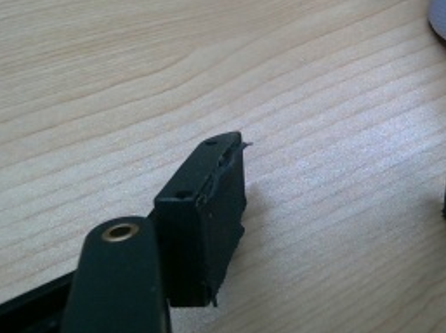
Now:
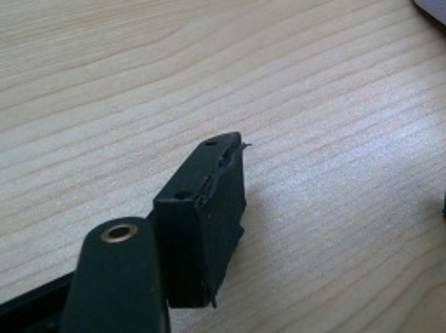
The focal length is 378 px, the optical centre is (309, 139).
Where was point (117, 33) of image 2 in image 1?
[119, 61]
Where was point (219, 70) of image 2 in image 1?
[227, 103]
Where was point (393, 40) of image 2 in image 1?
[411, 71]
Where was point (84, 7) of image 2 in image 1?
[84, 32]
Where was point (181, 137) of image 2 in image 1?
hidden
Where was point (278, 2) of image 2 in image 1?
[289, 28]
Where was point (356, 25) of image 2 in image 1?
[372, 53]
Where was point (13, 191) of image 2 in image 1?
[7, 239]
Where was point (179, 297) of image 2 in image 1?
on the gripper
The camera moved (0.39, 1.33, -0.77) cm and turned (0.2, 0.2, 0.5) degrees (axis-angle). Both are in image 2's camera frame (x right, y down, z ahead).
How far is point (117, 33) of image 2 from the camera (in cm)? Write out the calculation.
Same point in image 1: (119, 61)
Lens distortion: small
With the camera's turn undone = (119, 61) rotated by (-0.2, -0.2, -0.5) degrees = (117, 64)
Parallax in y = 64 - 33 = 31 px
Pixels from centre = 64 - 139 = -75 px
Depth = (focal length × move down - pixels from centre × move ahead) / parallax = (378 × 1.33 - (-75) × (-0.77)) / 31 = (502.74 - 57.75) / 31 = 444.99 / 31 = 14.4 cm
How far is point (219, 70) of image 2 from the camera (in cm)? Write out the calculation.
Same point in image 1: (227, 103)
Lens distortion: small
With the camera's turn undone = (227, 103) rotated by (-0.2, -0.2, -0.5) degrees = (225, 105)
Parallax in y = 105 - 70 = 35 px
Pixels from centre = 105 - 139 = -34 px
Depth = (focal length × move down - pixels from centre × move ahead) / parallax = (378 × 1.33 - (-34) × (-0.77)) / 35 = (502.74 - 26.18) / 35 = 476.56 / 35 = 13.6 cm
